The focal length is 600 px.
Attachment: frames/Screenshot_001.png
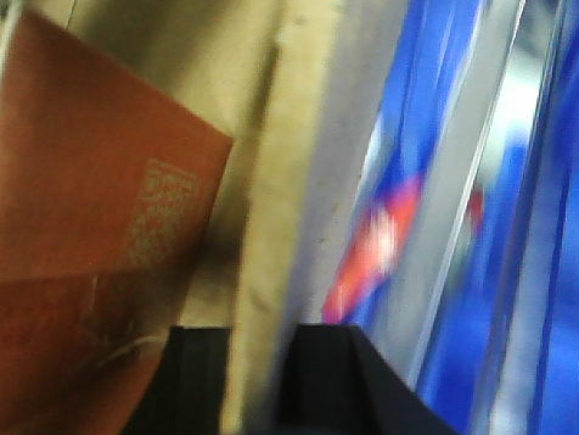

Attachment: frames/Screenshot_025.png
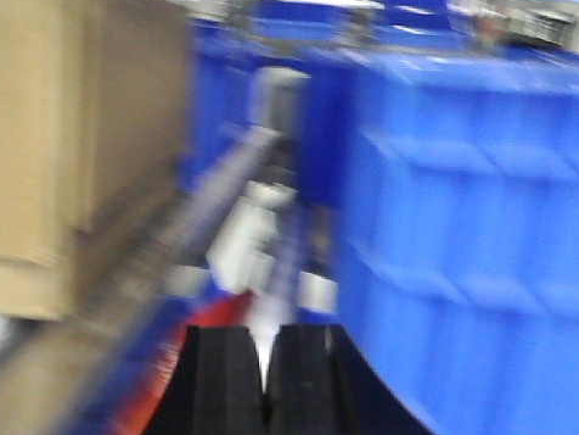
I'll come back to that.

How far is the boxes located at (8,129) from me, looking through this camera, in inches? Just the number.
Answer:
12.6
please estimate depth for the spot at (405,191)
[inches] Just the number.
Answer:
9.1
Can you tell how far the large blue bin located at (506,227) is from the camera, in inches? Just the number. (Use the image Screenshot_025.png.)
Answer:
9.1
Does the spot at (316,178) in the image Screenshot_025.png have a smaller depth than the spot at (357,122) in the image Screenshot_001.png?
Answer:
No
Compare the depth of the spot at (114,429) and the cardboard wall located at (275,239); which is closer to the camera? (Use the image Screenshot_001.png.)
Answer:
cardboard wall located at (275,239)
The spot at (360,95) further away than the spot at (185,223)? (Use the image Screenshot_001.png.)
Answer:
No
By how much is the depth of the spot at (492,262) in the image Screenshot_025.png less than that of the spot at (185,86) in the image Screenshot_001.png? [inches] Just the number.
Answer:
2.2
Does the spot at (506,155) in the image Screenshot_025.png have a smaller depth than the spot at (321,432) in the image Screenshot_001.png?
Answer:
No
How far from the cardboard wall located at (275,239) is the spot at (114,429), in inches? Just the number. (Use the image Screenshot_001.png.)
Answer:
5.6
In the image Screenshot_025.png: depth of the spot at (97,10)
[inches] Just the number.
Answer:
13.5
